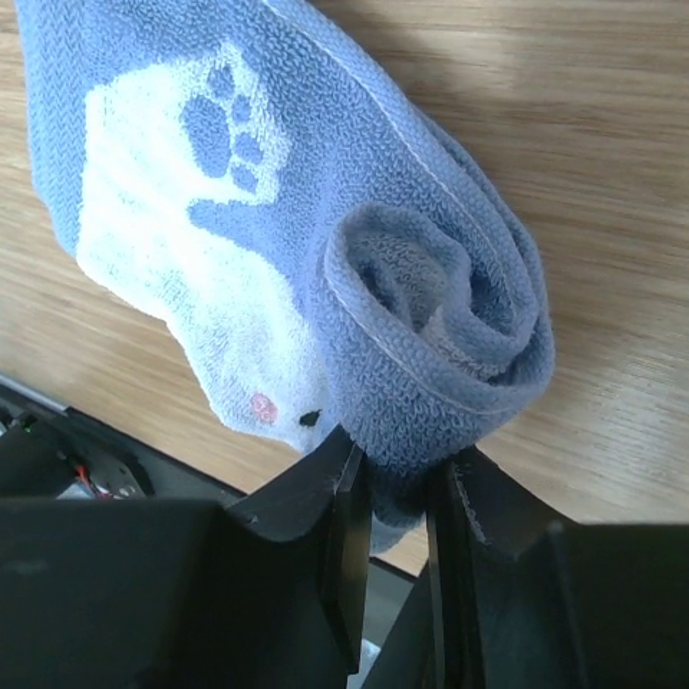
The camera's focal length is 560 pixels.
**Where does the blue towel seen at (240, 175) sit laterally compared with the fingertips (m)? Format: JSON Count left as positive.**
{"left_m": 0.043}

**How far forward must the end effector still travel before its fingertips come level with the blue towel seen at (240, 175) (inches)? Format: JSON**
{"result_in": 2.0}

